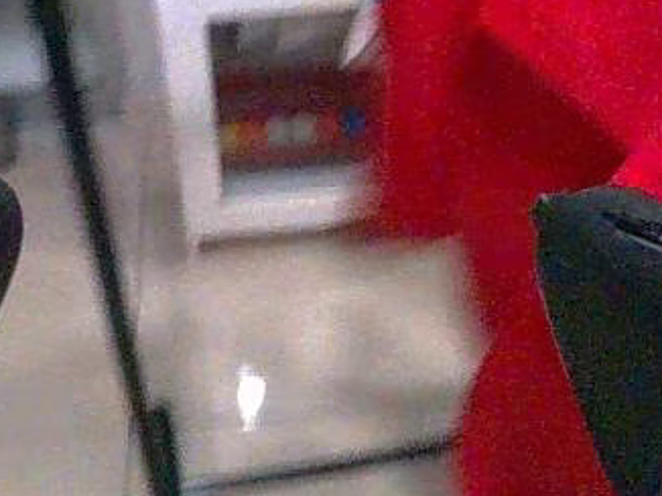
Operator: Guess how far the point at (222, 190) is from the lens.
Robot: Approximately 1.152 m
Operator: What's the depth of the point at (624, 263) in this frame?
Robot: Approximately 0.087 m
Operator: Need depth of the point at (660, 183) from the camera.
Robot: Approximately 0.280 m
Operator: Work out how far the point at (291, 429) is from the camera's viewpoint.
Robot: Approximately 1.008 m
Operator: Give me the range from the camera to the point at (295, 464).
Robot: Approximately 0.974 m
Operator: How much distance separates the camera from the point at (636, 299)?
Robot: Approximately 0.085 m
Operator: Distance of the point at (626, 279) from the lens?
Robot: Approximately 0.087 m
